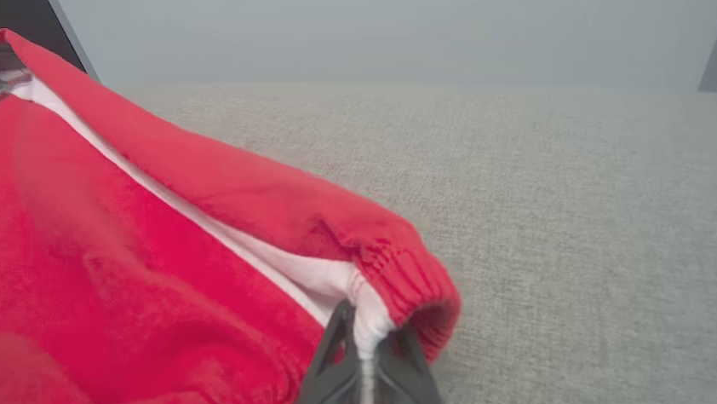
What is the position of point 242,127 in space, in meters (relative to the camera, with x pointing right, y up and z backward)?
(-0.071, 0.045, -0.259)

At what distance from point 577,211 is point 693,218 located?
3.8cm

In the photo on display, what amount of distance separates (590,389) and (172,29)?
0.706m

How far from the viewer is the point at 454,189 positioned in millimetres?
181

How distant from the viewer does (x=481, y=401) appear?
4.07 inches

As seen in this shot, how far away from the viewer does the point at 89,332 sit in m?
0.124

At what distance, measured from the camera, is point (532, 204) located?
0.165 m

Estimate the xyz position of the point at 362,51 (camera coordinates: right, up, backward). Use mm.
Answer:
(4, 197, -567)

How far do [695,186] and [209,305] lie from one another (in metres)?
0.185

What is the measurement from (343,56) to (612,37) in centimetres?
31.9

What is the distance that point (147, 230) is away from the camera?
0.149 m

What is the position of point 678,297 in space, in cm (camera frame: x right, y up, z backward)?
(9.5, -2.8, -12.0)

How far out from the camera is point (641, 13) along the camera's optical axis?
0.439 meters

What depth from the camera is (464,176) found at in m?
0.188

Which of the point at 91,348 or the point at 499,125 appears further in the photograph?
the point at 499,125

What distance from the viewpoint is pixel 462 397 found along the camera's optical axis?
105 mm

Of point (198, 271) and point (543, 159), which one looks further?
point (543, 159)

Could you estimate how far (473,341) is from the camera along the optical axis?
4.64 inches

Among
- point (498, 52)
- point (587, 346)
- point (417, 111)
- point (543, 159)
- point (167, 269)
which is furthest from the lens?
point (498, 52)

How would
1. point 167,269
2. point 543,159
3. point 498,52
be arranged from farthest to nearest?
point 498,52 → point 543,159 → point 167,269

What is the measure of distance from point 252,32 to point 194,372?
0.580m

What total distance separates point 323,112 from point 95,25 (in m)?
0.619

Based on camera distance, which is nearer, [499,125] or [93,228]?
[93,228]
